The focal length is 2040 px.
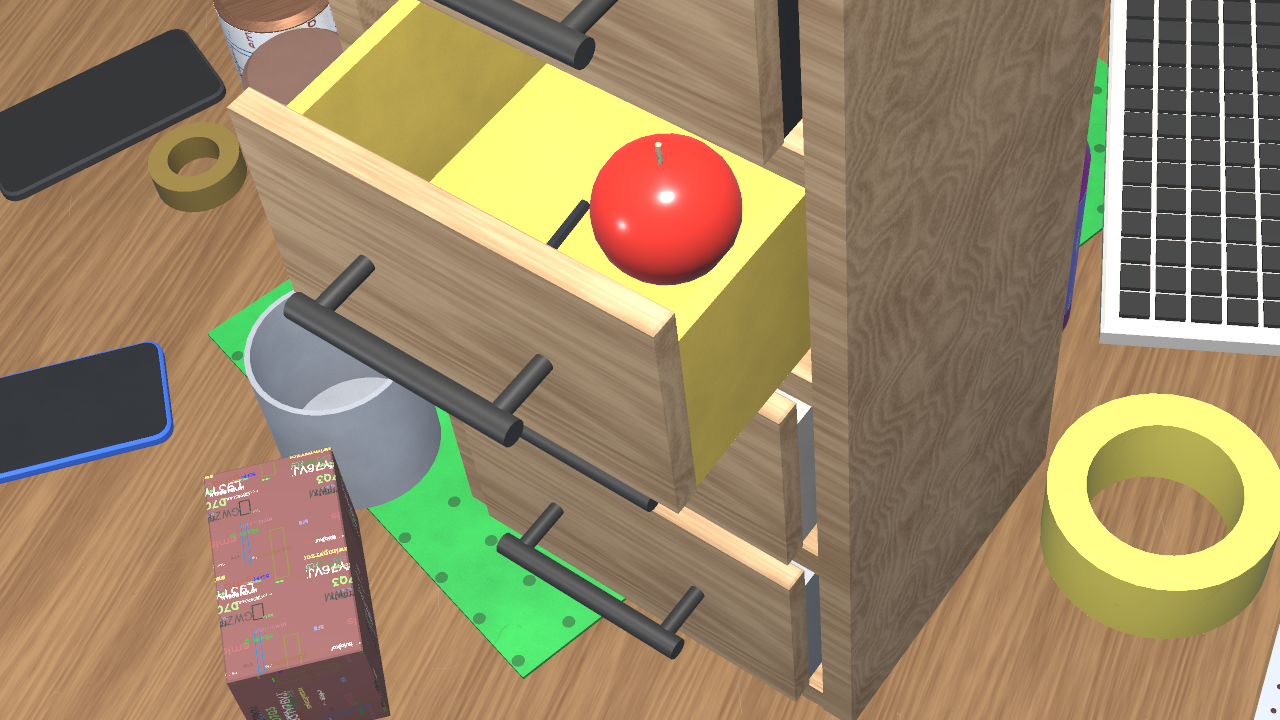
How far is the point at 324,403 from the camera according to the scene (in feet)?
3.708

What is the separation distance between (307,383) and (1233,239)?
51.8 cm

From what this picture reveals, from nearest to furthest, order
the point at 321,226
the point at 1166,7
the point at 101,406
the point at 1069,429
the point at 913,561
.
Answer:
the point at 321,226 < the point at 913,561 < the point at 1069,429 < the point at 101,406 < the point at 1166,7

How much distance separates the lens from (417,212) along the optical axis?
0.700m

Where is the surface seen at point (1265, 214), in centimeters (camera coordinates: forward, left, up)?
(113.6, -34.9, 8.1)

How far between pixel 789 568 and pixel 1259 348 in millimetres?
345

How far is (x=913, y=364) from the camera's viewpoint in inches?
32.07

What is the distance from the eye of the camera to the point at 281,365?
109.2cm

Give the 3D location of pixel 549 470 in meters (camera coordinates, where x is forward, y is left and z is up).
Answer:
(0.967, 0.043, -0.052)

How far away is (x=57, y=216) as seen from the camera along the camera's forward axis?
1.239 metres

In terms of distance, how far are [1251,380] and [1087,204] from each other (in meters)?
0.145

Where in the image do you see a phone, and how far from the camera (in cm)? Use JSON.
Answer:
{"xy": [103, 112], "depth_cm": 127.6}

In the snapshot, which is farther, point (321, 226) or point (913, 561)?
point (913, 561)

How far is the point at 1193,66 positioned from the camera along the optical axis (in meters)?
1.208

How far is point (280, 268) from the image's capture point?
1.199 meters

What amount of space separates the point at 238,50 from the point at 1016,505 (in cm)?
51.7

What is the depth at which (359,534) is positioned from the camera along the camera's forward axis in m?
1.077

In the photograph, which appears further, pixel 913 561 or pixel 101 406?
pixel 101 406
